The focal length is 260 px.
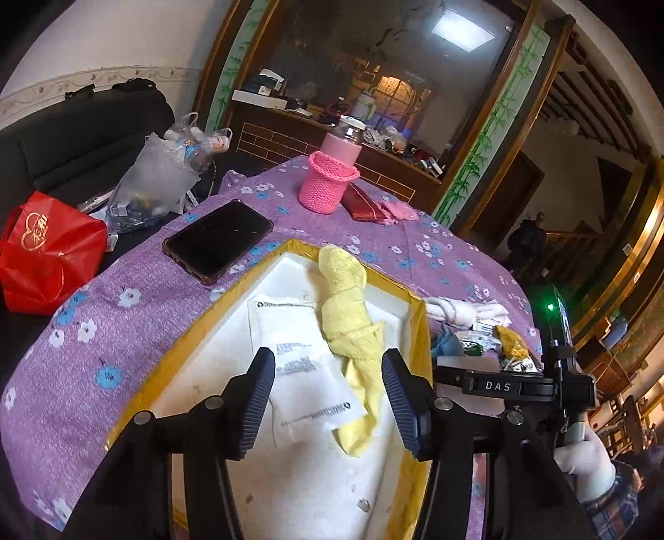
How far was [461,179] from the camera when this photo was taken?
4.036 feet

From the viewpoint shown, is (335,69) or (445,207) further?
(445,207)

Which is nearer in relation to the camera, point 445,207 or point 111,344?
point 111,344

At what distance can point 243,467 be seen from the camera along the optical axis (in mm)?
133

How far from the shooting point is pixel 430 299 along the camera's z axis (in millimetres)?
344

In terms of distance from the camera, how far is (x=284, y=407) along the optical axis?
0.176 metres

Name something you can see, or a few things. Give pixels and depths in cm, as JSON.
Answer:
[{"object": "flat white packet", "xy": [307, 386], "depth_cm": 19.7}, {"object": "phone", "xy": [216, 236], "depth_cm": 27.8}, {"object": "pink knitted cup holder", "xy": [327, 182], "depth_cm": 41.6}, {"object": "twisted yellow towel", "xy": [344, 307], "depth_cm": 23.4}, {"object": "yellow-rimmed white box", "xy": [267, 262], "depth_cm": 25.6}]

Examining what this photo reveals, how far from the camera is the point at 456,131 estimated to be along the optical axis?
3.533ft

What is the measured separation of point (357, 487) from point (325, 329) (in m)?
0.145

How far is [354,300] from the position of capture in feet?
0.774

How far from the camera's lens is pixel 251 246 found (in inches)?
12.01

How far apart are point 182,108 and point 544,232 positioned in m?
3.798

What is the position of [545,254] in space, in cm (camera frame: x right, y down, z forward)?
(280.5, -41.5, 236.2)

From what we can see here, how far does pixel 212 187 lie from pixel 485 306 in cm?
103.9

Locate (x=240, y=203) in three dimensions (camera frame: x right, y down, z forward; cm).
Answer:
(-12.9, -12.3, 34.8)

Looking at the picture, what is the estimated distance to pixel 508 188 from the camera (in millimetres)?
3534

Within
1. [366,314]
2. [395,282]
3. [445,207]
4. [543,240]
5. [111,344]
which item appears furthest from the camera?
[543,240]

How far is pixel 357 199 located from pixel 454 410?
51.5cm
